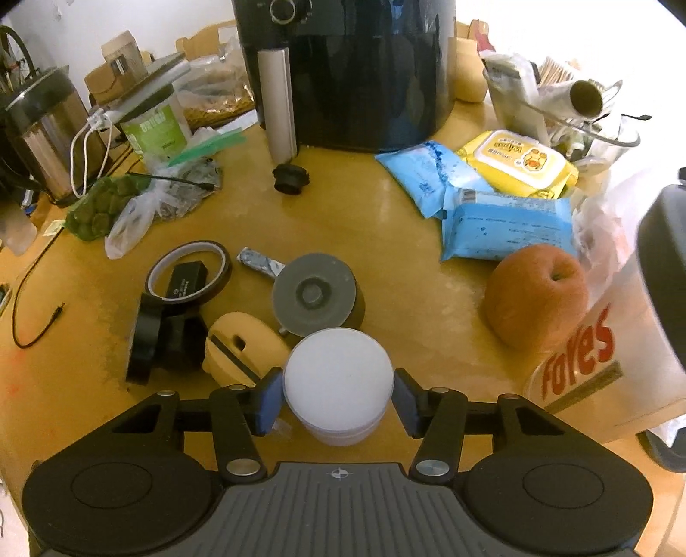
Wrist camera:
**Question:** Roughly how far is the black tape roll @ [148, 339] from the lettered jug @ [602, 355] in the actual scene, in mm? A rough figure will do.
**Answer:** roughly 265 millimetres

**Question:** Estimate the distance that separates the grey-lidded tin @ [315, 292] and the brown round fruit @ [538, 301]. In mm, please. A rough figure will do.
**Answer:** approx 143 millimetres

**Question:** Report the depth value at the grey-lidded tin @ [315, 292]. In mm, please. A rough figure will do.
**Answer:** The grey-lidded tin @ [315, 292] sits about 207 millimetres away.

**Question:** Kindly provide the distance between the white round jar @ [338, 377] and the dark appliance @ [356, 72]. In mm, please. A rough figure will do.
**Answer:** I'd say 302 millimetres.

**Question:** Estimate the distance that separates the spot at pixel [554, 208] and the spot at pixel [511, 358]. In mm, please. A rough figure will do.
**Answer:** I'd say 141 millimetres.

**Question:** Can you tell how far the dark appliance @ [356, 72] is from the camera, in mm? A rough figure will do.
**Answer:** 286 millimetres, roughly.

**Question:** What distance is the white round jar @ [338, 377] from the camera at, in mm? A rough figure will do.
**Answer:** Depth: 121 millimetres.

